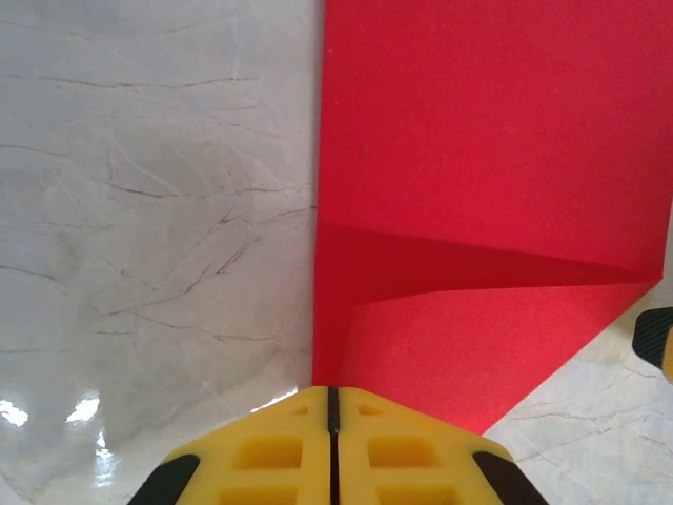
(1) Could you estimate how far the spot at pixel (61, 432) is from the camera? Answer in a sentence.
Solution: The scene depth at the spot at pixel (61, 432) is 9.5 centimetres.
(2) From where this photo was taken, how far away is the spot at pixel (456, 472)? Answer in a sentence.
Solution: Along the camera's viewing axis, the spot at pixel (456, 472) is 5.8 centimetres out.
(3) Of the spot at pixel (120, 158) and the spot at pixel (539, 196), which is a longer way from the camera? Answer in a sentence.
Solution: In terms of distance to the camera, between the spot at pixel (120, 158) and the spot at pixel (539, 196) the larger belongs to the spot at pixel (539, 196).
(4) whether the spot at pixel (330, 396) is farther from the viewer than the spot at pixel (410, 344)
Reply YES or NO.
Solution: NO.
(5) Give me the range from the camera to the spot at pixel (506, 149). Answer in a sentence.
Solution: Seen from the camera, the spot at pixel (506, 149) lies at a depth of 12.3 centimetres.
